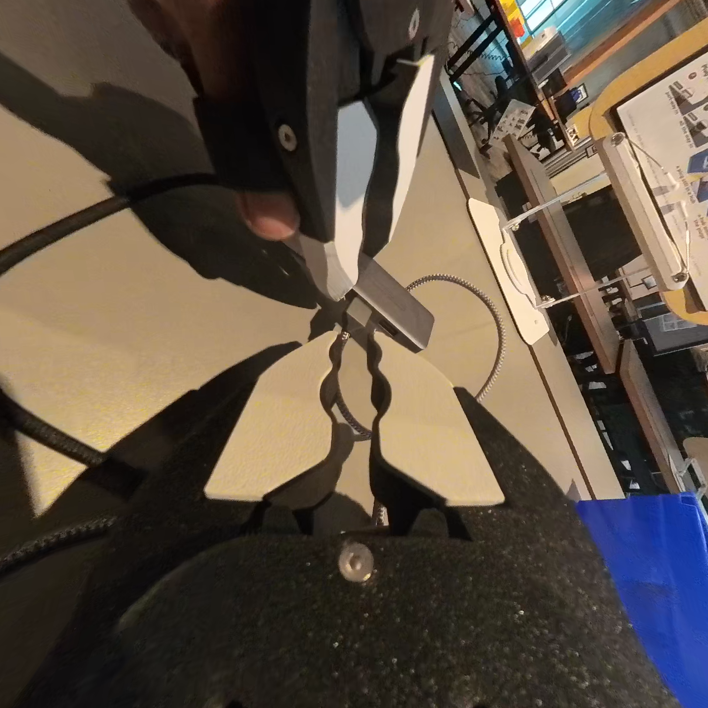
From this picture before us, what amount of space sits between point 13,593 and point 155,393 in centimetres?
6.1

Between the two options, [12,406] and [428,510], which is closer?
[428,510]

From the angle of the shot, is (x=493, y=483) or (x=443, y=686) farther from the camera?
(x=493, y=483)

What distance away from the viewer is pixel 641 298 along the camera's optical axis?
4.928m

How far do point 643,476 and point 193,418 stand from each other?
2.030 metres

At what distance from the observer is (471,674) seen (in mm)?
38

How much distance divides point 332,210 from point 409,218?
0.713ft

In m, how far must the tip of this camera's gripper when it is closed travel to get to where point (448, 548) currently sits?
0.104

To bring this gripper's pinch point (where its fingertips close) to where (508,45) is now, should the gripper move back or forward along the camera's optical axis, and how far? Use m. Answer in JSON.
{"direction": "forward", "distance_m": 3.169}

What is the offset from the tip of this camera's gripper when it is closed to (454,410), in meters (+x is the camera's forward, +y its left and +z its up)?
(-0.059, -0.029, -0.026)

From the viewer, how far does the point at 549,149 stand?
4.775m

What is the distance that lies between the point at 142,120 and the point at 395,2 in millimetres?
130

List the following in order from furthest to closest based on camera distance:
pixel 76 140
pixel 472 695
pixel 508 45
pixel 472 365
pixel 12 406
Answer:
1. pixel 508 45
2. pixel 472 365
3. pixel 76 140
4. pixel 12 406
5. pixel 472 695

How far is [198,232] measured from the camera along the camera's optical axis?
143 millimetres

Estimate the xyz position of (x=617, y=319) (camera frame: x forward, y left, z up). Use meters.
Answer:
(3.116, -2.768, 0.358)

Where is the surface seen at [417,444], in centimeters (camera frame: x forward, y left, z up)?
(7.3, -1.6, -2.2)

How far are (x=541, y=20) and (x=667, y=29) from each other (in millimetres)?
1874

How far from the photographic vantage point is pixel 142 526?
2.22 inches

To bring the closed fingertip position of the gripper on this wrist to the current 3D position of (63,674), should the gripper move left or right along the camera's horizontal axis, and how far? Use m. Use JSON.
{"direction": "left", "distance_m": 0.039}

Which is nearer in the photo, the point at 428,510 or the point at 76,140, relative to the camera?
the point at 428,510

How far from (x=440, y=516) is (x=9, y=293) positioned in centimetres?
14.1

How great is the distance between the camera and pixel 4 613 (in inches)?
3.03

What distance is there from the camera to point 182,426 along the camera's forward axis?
0.379ft

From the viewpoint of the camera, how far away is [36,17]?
123 millimetres

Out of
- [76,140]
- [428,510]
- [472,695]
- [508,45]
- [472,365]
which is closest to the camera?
[472,695]

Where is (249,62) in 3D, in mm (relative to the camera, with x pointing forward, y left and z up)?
(79, 28, 78)

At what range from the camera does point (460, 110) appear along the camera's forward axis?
54.5cm
